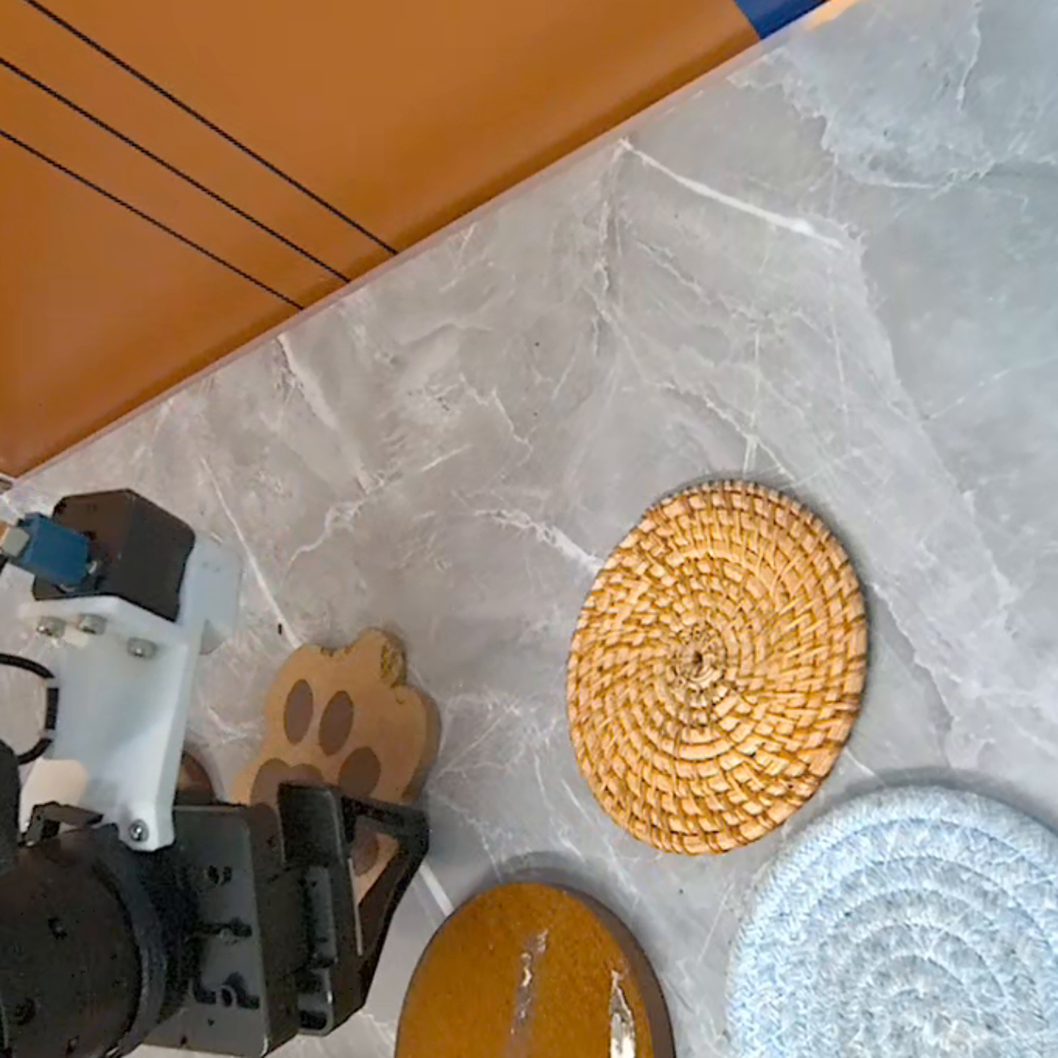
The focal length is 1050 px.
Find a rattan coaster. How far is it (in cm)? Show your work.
Location: (720, 648)
Edge pixels: (647, 843), (785, 497)
Apparent size = √((785 - 647)² + (843 - 497)²) = 373 px
Actual size ≈ 10.6 cm
Distance from the camera = focal length × actual size / apparent size = 1050 × 10.6 / 373 = 29.8 cm
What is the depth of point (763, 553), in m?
0.311
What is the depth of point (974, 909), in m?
0.253
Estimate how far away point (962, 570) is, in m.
0.278
